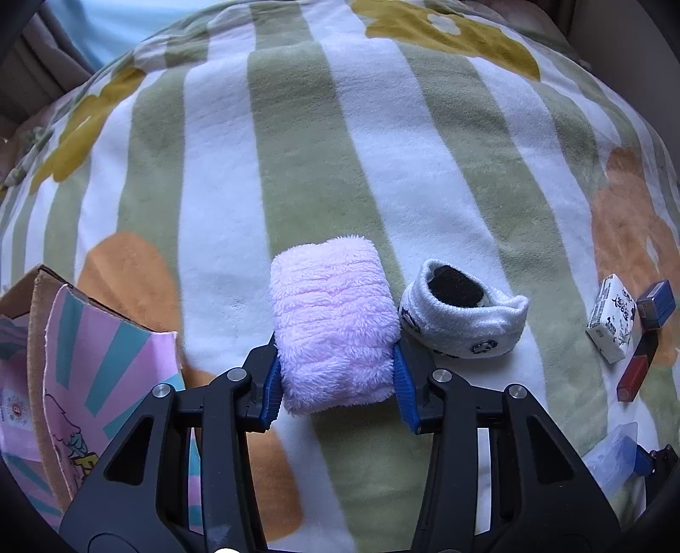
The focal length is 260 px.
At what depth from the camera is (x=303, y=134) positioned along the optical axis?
0.579 feet

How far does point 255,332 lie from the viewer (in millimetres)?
136

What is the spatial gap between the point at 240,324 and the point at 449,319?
0.11m

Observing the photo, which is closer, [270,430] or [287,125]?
[270,430]

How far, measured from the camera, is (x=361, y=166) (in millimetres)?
168

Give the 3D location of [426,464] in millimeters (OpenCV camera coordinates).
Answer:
(46, 107, 102)

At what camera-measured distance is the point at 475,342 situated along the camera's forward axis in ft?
0.34

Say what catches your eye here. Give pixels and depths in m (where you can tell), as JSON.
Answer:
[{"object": "striped blanket", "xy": [297, 170], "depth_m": 0.170}, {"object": "pink printed cardboard box", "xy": [84, 366]}, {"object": "rolled pink fluffy cloth", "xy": [334, 319], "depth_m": 0.093}]

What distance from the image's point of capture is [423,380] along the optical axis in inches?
2.89

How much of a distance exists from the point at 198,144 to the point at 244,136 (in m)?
0.04

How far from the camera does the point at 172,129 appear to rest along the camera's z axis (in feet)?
0.58

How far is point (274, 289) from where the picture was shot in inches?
3.96

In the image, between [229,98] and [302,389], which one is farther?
[229,98]

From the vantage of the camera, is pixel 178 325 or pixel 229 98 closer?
pixel 178 325

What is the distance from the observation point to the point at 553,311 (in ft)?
0.43

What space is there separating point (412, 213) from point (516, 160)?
112 millimetres

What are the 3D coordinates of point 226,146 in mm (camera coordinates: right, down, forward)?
(-89, -89, 177)

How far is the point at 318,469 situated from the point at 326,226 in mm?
139
